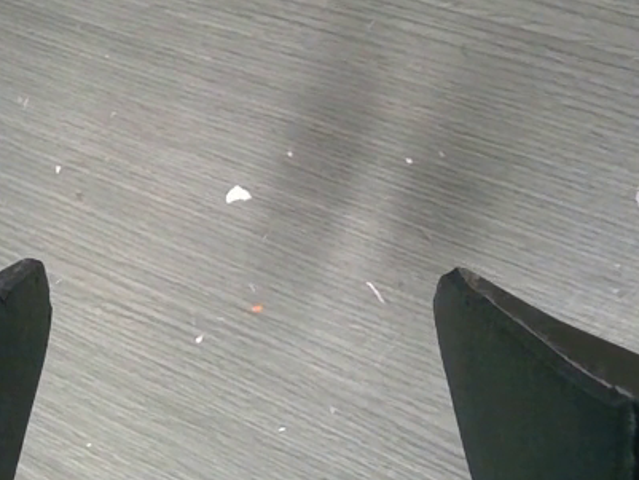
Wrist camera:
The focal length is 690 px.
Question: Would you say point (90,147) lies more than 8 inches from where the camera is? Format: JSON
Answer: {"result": true}

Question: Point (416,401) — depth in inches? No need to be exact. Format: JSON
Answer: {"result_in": 11}

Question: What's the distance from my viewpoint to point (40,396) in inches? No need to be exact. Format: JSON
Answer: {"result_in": 12}

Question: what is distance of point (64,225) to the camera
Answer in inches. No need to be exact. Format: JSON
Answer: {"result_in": 12}

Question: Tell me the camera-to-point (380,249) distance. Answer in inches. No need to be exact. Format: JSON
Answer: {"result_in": 10}

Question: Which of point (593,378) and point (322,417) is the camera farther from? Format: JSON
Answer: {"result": "point (322,417)"}

